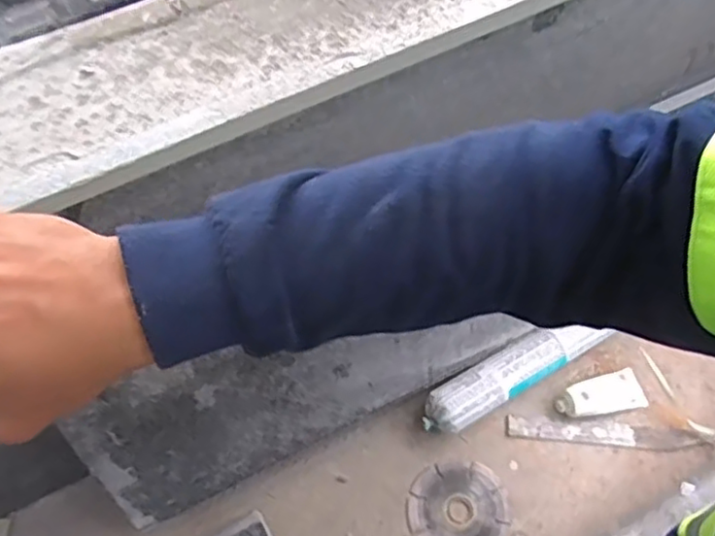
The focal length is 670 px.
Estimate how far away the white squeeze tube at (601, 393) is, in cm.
72.0
